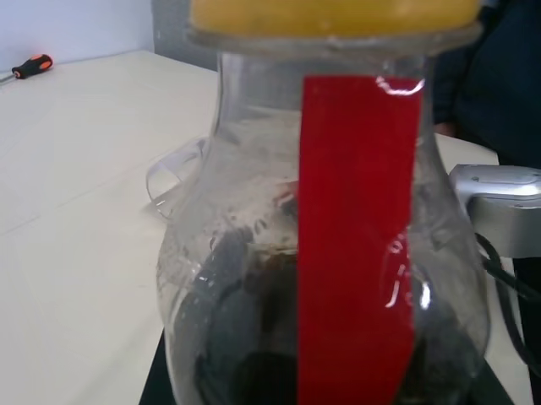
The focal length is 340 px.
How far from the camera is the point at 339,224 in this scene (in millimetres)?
68

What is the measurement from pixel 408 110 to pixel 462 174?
238mm

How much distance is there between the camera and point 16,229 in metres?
0.280

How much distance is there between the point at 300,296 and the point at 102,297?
8.49 inches

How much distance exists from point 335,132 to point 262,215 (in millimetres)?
44

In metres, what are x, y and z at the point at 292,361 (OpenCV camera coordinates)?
(0.004, 0.032, 0.067)

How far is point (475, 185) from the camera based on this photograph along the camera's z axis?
0.252 m

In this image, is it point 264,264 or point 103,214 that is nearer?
point 264,264

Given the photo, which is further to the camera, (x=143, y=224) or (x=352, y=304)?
(x=143, y=224)

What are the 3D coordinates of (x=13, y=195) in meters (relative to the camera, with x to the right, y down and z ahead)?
(-0.250, -0.008, 0.314)

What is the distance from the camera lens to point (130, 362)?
7.96 inches

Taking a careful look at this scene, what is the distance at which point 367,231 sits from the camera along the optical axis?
0.067 meters

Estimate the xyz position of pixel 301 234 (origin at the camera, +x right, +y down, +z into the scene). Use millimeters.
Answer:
(6, 7, 70)

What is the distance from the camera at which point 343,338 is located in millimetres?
67

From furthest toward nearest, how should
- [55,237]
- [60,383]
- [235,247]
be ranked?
1. [55,237]
2. [60,383]
3. [235,247]

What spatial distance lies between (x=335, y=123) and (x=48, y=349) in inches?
9.10

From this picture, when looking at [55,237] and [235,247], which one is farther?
[55,237]

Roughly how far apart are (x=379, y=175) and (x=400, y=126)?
0.010 metres

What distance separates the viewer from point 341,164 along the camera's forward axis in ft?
0.212

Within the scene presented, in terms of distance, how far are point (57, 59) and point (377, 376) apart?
33.37 inches

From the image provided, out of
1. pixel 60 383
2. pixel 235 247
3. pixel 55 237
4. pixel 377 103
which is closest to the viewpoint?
pixel 377 103

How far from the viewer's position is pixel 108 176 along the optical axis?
0.359 m

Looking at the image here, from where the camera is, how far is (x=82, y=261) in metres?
0.261
